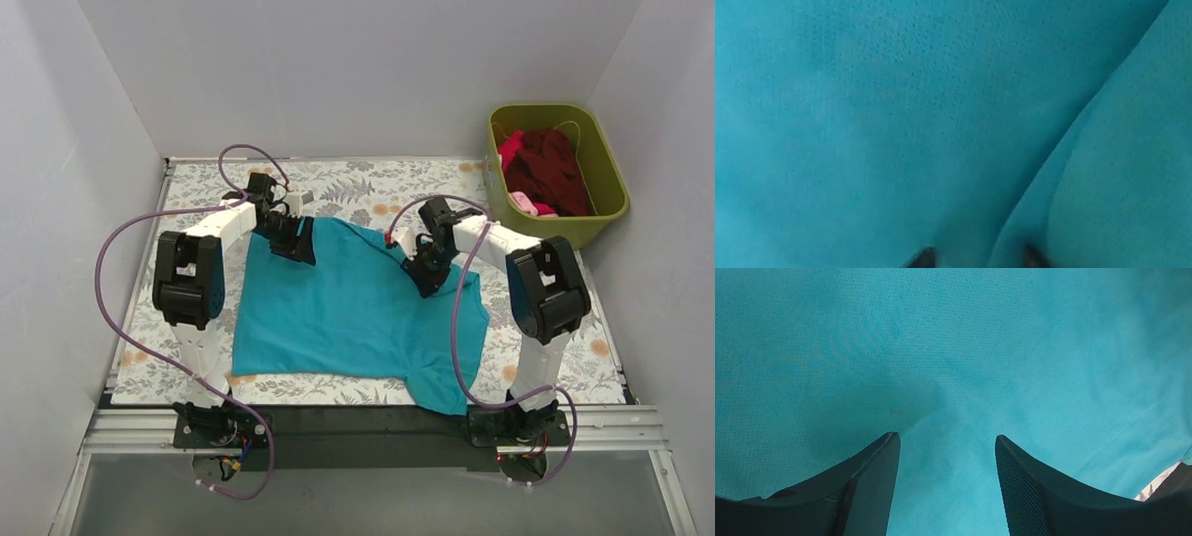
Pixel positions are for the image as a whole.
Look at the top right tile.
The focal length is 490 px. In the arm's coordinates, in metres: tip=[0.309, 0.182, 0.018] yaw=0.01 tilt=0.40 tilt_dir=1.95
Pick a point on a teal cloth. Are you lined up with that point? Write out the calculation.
Teal cloth: pixel (1132, 177)
Spot straight below the gripper: (980, 250)
Gap right in the picture ≈ 0.041 m
Gap up in the picture ≈ 0.031 m
Picture right, in the arm's axes = (cos(yaw), sin(yaw)) = (cos(0.01), sin(0.01)) = (1.000, 0.010)
Picture up, in the arm's axes = (-sin(yaw), cos(yaw)) = (-0.010, 1.000)
Move = gap right * picture right + gap up * picture up = 0.041 * (1.000, 0.010) + 0.031 * (-0.010, 1.000) = (0.041, 0.031) m
Goal = tip + move = (0.309, 0.182) + (0.041, 0.031) = (0.350, 0.213) m
Distance to move = sqrt(0.041^2 + 0.031^2) = 0.051 m
Lined up (within 0.02 m)? 0.051 >= 0.02, so no
